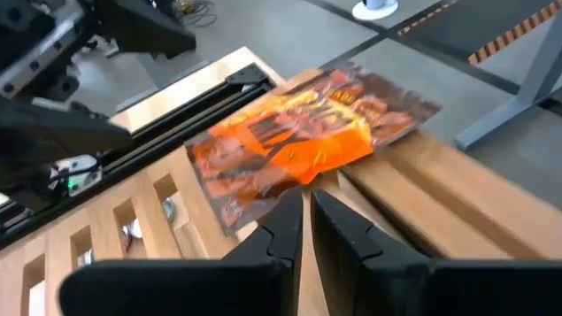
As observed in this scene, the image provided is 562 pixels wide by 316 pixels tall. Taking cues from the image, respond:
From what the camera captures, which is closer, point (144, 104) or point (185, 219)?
point (185, 219)

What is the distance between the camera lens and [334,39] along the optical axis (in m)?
1.88

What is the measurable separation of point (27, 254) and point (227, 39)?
2.31m

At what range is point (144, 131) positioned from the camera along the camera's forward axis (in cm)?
46.6

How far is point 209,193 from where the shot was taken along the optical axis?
0.451 ft

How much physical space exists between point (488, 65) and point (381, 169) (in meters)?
1.66

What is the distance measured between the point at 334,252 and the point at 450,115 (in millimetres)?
1426

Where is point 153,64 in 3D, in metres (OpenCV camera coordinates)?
(-0.845, -0.622, 1.880)

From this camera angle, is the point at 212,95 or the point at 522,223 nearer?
the point at 522,223

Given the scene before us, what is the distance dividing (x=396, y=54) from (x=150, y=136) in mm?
1558

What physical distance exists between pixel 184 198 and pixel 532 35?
1973 millimetres

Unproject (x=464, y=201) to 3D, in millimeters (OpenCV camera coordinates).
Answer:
(79, 19, 123)

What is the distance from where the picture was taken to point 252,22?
232.3 centimetres

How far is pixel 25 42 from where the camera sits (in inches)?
6.64

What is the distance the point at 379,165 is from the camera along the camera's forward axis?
0.14m

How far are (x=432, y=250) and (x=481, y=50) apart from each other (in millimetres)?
1791

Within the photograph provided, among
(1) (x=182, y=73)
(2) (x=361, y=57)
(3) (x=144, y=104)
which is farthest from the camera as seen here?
(1) (x=182, y=73)

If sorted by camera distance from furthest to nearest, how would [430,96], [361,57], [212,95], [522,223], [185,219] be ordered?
[361,57]
[430,96]
[212,95]
[185,219]
[522,223]

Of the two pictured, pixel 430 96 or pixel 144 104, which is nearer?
pixel 144 104

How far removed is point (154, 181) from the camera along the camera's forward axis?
0.18 meters

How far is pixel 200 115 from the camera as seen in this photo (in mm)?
472

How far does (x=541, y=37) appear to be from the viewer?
1.43 m

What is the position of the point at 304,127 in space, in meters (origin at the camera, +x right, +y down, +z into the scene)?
(0.013, -0.016, 0.153)
